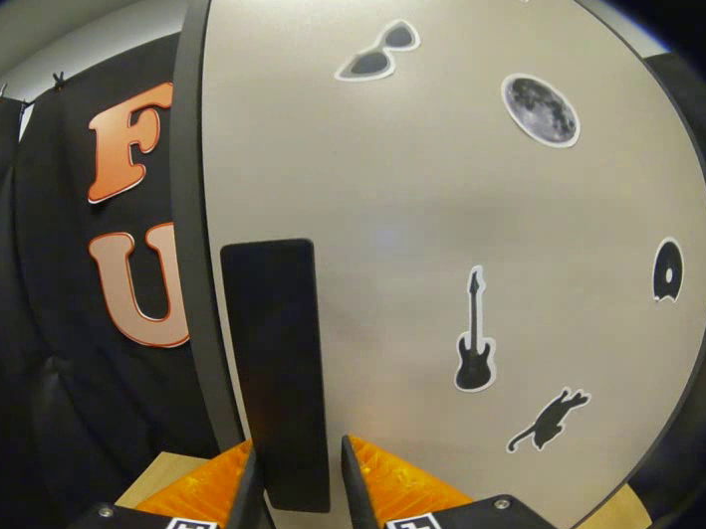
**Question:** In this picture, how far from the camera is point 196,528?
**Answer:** About 2.0 in

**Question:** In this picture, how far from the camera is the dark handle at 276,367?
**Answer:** About 4.1 in

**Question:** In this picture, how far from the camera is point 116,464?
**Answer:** About 19.8 in

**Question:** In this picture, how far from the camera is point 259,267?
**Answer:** About 4.0 in

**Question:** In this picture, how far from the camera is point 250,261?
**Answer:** About 4.0 in

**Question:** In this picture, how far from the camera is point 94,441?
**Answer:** About 18.5 in

